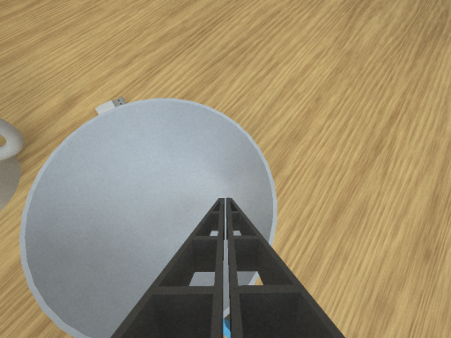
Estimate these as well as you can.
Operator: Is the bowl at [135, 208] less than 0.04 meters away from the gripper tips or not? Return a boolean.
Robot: False
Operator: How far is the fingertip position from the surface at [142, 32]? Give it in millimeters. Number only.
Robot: 263
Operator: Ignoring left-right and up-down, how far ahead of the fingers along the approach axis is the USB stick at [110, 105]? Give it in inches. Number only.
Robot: 2.9
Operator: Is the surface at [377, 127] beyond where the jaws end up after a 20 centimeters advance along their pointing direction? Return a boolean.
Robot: False
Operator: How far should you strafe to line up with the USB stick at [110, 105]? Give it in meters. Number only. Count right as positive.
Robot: -0.123
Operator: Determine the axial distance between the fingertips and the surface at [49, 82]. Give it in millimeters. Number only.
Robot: 96
